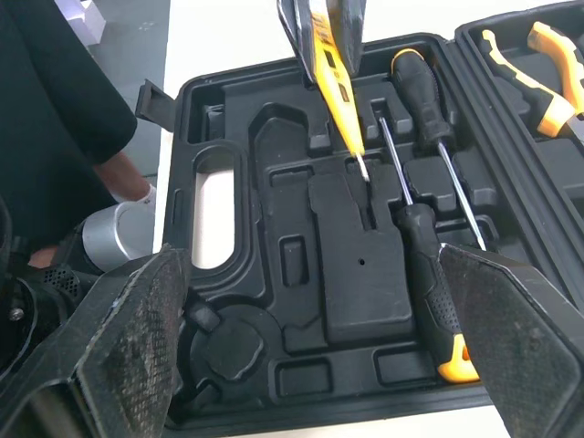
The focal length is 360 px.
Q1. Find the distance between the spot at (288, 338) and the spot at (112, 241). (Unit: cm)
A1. 25.4 centimeters.

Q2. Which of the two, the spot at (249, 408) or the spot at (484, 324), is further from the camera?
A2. The spot at (249, 408).

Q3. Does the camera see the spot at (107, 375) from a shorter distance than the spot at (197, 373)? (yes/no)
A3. Yes.

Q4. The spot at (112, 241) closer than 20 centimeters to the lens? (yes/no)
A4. No.

